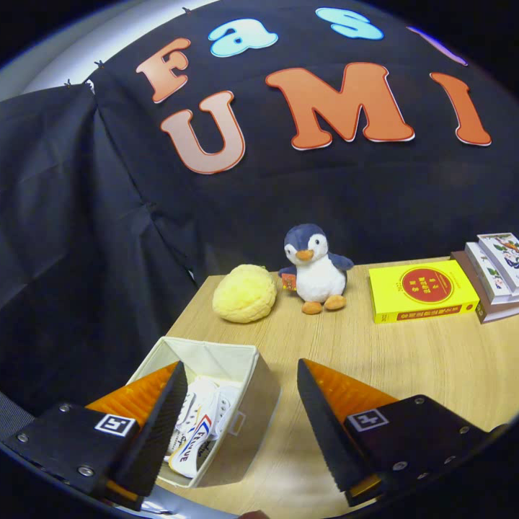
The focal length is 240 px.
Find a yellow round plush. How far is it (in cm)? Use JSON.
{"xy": [246, 290], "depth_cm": 53.1}
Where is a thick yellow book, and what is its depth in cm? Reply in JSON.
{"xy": [422, 290], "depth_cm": 40.7}
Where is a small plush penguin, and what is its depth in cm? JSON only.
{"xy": [322, 267], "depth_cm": 49.8}
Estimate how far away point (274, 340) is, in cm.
49.4
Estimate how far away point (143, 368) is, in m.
0.33
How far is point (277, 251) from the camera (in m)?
0.87
